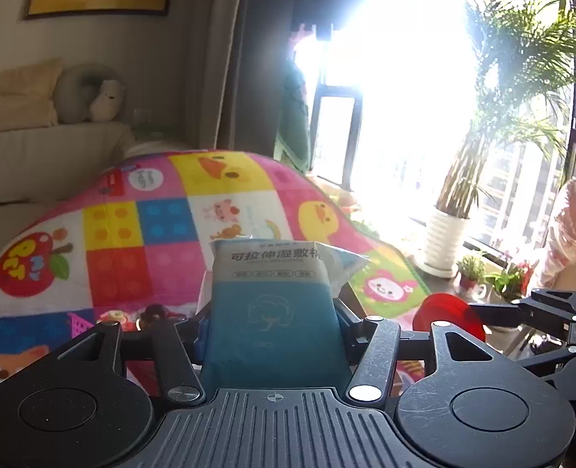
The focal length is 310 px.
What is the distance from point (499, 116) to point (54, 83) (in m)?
2.205

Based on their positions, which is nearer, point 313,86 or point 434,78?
point 434,78

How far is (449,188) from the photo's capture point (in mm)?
1689

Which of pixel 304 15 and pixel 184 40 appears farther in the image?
pixel 304 15

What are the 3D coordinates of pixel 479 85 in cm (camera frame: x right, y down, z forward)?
(114.8, -86.5, 140.5)

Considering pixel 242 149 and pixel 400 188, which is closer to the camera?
pixel 242 149

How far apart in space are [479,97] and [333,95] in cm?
181.3

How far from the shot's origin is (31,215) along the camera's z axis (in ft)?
2.422

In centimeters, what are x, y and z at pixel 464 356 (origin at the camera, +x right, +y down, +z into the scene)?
(5.8, 4.0, 8.3)

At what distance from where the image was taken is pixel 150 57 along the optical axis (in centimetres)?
109.4

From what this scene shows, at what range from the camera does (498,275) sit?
142.6 centimetres

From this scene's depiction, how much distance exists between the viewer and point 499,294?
1320 mm

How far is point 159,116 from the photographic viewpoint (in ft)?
3.997

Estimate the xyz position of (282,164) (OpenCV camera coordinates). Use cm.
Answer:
(-1.2, -17.2, 75.2)

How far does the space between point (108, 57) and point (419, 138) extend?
7.186 feet

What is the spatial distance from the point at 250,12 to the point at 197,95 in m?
0.372

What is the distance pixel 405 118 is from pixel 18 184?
8.542 feet

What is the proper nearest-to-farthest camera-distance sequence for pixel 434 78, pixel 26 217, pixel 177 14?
1. pixel 26 217
2. pixel 177 14
3. pixel 434 78

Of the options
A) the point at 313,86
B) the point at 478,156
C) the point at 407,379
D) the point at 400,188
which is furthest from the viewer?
the point at 313,86

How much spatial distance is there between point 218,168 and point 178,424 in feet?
2.073

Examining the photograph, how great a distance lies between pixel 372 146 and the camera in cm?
270.8

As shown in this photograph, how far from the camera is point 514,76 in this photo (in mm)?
1224

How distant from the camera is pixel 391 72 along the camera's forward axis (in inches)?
91.23
